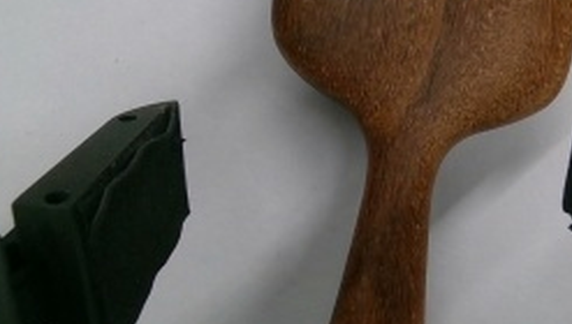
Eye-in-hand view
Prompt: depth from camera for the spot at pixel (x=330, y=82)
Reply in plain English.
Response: Seen from the camera, the spot at pixel (x=330, y=82) lies at a depth of 13 centimetres.

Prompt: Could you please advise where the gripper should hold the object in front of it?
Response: Around its narrow part, below the wide end.

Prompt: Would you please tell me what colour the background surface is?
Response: The background surface is a light grey or off-white.

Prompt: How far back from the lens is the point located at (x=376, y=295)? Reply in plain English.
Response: The distance between the lens and the point located at (x=376, y=295) is 12 centimetres.

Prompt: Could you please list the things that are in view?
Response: A wooden utensil-like object with a broad head and a narrow handle lies on a plain surface between dark gripper fingers.

